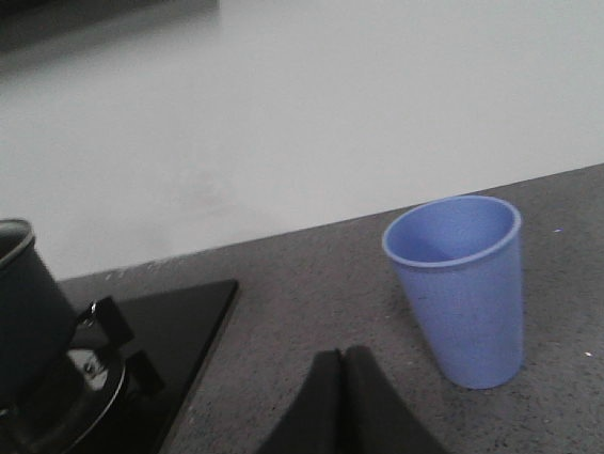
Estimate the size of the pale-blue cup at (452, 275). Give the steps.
Real span ≈ 12.2 cm
Opposite edges: (450, 196), (456, 384)
Apparent span = sqrt((456 - 450)^2 + (384 - 196)^2) = 188 px
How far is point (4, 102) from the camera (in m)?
0.604
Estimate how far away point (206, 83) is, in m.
0.552
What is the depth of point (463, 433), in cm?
31.2
